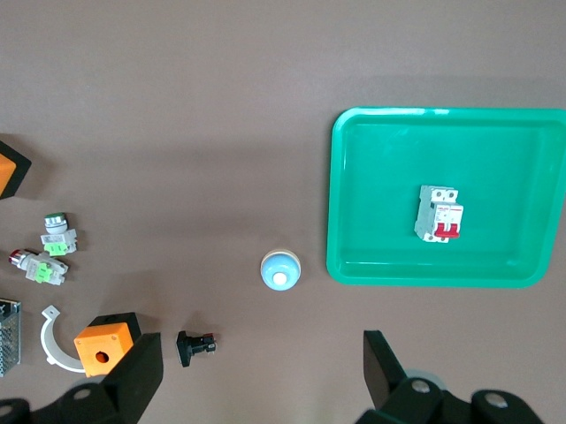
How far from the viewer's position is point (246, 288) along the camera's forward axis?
0.57m

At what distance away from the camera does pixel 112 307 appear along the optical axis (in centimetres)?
59.0

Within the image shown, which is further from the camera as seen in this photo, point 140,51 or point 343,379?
point 343,379

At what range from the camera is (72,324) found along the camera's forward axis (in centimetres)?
60.2

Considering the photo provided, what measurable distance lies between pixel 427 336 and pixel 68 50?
28.10 inches

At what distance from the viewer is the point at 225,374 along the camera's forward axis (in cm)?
62.0

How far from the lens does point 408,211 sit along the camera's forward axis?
1.722ft

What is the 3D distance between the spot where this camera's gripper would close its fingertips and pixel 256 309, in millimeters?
432

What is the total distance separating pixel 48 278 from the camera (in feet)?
1.81

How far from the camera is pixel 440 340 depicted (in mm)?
585

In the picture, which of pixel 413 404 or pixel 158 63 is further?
pixel 158 63

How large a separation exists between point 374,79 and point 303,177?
16.9cm

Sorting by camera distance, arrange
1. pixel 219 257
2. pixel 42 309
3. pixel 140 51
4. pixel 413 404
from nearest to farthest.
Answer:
pixel 413 404 → pixel 140 51 → pixel 219 257 → pixel 42 309

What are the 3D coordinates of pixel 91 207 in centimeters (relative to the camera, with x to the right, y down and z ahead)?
(-30.8, -1.0, 54.1)

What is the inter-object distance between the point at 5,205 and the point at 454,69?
2.338 ft

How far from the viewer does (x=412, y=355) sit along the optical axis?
59.5cm

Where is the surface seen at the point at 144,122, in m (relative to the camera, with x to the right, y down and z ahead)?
(-0.208, -0.135, 0.503)

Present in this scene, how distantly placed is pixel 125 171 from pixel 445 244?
0.51 m

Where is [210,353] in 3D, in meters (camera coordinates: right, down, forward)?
(-0.134, 0.251, 0.609)

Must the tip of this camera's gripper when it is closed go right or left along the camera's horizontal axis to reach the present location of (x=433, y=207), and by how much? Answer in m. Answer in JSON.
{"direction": "right", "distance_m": 0.215}

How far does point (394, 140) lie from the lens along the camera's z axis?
49.7 cm

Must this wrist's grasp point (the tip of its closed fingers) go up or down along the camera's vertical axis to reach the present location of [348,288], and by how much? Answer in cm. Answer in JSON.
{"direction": "down", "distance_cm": 6.4}

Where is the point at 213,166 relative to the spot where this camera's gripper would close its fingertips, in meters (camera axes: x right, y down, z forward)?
(-0.097, -0.131, 0.354)

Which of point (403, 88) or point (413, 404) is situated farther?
point (403, 88)

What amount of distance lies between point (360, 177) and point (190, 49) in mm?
303

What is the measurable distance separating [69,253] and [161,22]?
39.3cm

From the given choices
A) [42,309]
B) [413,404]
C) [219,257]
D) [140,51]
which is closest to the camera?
[413,404]
